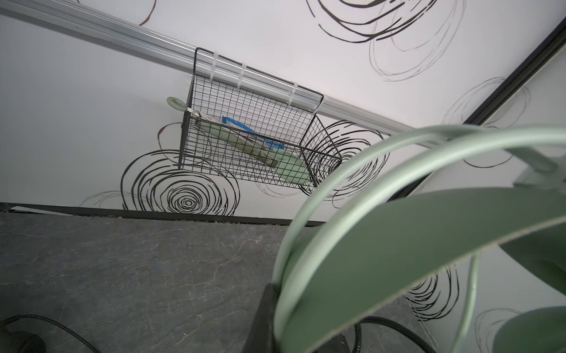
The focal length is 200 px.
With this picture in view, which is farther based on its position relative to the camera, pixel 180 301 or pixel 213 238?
pixel 213 238

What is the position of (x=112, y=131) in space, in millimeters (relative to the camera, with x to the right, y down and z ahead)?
(-370, -100, 433)

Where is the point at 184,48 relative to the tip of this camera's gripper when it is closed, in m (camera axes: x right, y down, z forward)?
(-0.159, -0.256, 0.234)

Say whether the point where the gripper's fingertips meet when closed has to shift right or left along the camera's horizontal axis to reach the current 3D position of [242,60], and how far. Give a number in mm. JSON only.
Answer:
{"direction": "left", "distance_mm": 75}

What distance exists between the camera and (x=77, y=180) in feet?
1.583

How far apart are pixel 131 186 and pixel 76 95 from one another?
0.227 meters

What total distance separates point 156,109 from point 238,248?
393mm

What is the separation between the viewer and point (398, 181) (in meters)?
0.060

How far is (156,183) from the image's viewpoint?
54.0 centimetres

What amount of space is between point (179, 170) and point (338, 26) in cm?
48.8

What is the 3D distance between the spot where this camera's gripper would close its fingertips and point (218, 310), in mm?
453

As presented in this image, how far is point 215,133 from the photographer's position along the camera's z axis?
27.2cm

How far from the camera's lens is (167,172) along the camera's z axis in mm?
531

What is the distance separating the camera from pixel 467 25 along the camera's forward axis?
429 millimetres

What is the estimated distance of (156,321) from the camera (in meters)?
0.402

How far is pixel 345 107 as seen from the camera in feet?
1.547

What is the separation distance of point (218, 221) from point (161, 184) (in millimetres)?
196

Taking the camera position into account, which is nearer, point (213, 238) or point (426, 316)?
point (213, 238)

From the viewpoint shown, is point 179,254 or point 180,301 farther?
point 179,254

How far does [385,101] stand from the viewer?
51.3cm

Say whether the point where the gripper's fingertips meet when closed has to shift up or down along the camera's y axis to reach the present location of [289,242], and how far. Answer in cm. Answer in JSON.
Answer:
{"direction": "up", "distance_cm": 2.5}

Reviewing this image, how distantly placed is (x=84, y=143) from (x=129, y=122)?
11.4cm

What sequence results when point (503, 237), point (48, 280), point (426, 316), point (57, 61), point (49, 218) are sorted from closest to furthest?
point (503, 237), point (57, 61), point (48, 280), point (49, 218), point (426, 316)

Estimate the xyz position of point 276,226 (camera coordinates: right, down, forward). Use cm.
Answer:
(-1.8, 15.3, 68.7)

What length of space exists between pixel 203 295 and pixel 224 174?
11.49 inches

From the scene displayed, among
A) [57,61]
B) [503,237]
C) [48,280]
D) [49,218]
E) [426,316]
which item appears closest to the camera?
[503,237]

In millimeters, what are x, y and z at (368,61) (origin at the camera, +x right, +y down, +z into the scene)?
(193, -246, 437)
